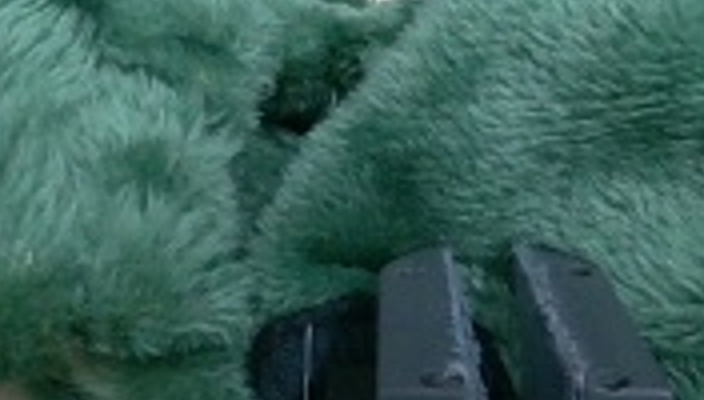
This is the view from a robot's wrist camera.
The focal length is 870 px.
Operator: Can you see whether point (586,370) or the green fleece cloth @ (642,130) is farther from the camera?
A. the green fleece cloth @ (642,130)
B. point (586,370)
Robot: A. the green fleece cloth @ (642,130)
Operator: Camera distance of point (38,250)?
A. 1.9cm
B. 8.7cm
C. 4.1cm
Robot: B. 8.7cm
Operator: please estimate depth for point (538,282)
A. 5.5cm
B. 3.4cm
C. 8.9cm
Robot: C. 8.9cm
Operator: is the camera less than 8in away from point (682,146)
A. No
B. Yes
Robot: B. Yes
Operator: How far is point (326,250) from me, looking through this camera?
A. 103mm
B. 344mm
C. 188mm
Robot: A. 103mm
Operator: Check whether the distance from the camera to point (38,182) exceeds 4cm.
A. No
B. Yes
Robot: B. Yes
